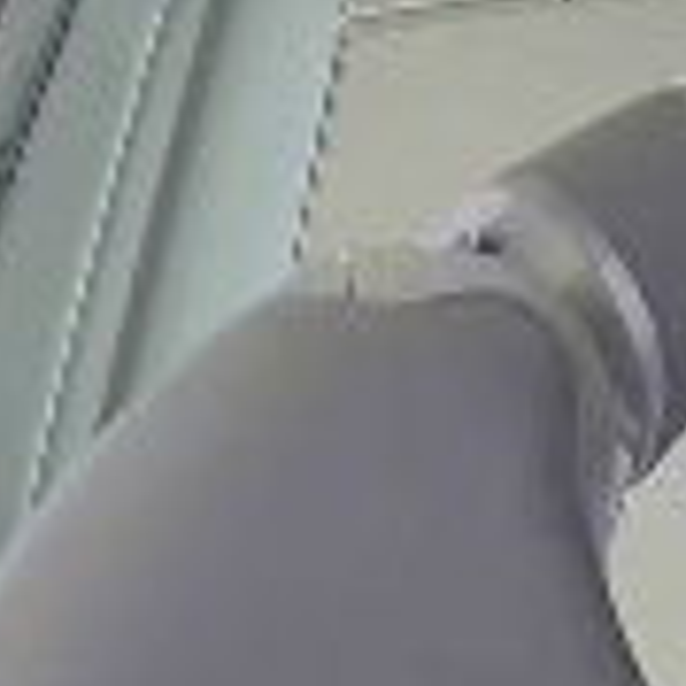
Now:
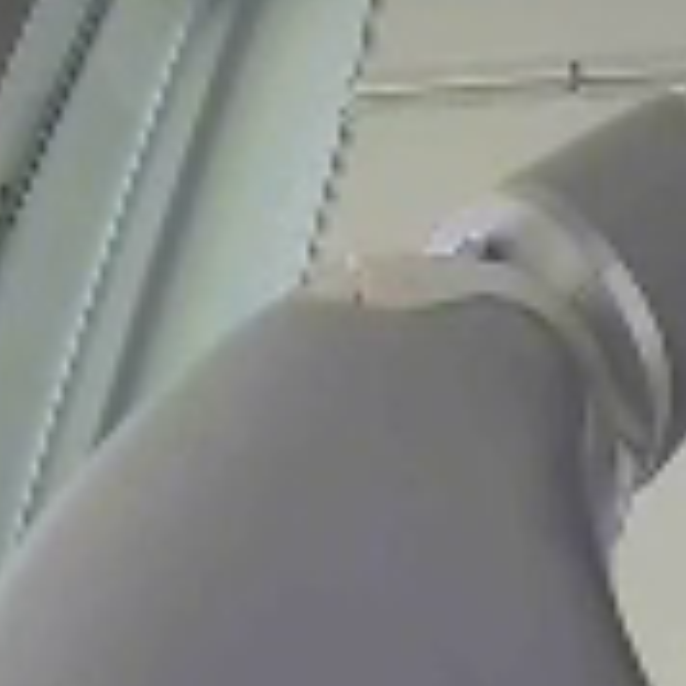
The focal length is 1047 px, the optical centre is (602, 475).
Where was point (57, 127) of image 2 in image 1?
[51, 77]
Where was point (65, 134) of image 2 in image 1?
[60, 84]
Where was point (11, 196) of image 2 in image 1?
[10, 149]
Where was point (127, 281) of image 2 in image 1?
[130, 225]
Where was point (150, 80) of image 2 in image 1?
[143, 24]
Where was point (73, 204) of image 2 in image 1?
[72, 153]
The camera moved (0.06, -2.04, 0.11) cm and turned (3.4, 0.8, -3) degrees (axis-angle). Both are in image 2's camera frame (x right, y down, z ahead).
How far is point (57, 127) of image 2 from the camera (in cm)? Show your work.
In image 1: (51, 77)
Lens distortion: too large to triangulate
Depth by eye ≈ 159.4 cm
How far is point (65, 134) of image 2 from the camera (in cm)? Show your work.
In image 1: (60, 84)
Lens distortion: too large to triangulate
Depth by eye ≈ 161.5 cm
